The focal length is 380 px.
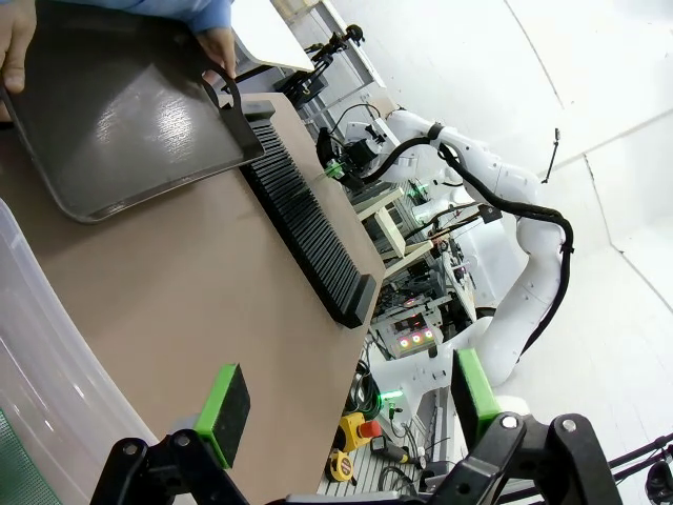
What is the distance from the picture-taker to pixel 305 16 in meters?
3.314

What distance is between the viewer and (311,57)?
2035mm

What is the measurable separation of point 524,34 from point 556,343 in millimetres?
3143

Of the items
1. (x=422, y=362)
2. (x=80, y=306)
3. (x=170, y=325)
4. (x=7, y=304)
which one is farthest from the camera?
(x=422, y=362)

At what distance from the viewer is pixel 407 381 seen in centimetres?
96.5

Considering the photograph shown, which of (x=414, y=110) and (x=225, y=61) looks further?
(x=414, y=110)

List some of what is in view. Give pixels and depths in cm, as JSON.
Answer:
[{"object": "rack", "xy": [306, 221], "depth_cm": 75.4}]

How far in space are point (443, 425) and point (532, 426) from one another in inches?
54.38

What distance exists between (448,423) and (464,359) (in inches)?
51.91

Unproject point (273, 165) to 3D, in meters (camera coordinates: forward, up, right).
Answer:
(0.734, 0.183, -0.123)

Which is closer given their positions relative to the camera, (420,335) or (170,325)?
(170,325)

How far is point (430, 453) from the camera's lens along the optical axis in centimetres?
120.8

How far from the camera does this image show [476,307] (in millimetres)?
2851

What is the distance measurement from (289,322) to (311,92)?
3.057 m

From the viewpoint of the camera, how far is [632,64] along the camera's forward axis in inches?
111.48

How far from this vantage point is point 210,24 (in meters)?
0.519

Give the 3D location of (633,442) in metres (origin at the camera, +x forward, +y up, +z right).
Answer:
(1.877, -1.307, 2.110)

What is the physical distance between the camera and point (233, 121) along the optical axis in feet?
1.900
